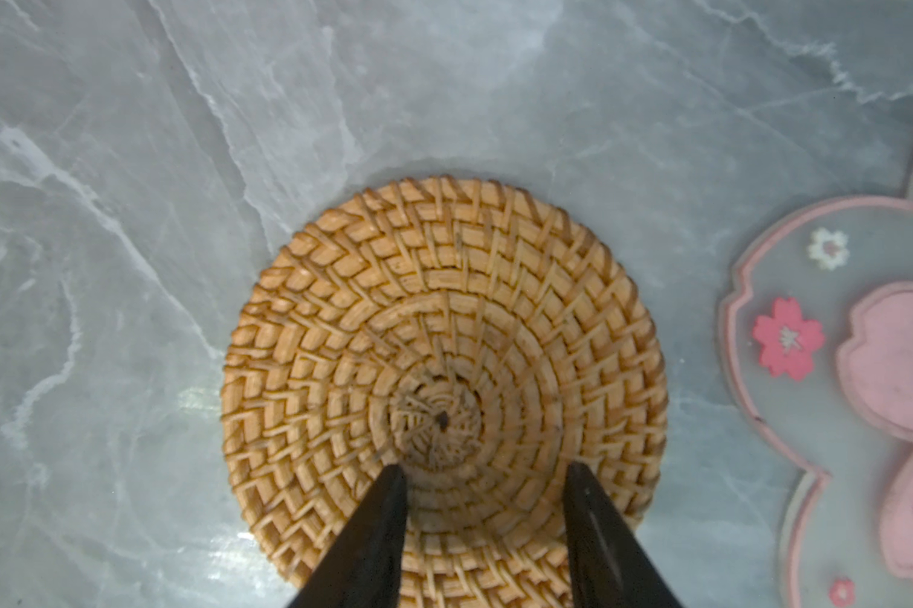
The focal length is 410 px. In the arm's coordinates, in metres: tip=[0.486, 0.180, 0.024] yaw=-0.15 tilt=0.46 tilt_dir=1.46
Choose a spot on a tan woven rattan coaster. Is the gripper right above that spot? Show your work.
Tan woven rattan coaster: pixel (443, 338)
Where the gripper would land: (479, 474)
Gap right in the image: about -0.009 m
Gap up in the image: about 0.031 m
Image right, in the arm's axes = (cos(yaw), sin(yaw)) = (cos(-0.15), sin(-0.15)) = (0.989, -0.149)
Image up, in the arm's axes = (-sin(yaw), cos(yaw)) = (0.149, 0.989)
Move = gap right * image right + gap up * image up = -0.009 * (0.989, -0.149) + 0.031 * (0.149, 0.989) = (-0.004, 0.032) m
Goal = tip + move = (0.486, 0.180) + (-0.004, 0.032) = (0.482, 0.212) m
Length of the move = sqrt((-0.004)^2 + 0.032^2) = 0.032 m
Lined up (within 0.02 m)? 0.032 >= 0.02, so no
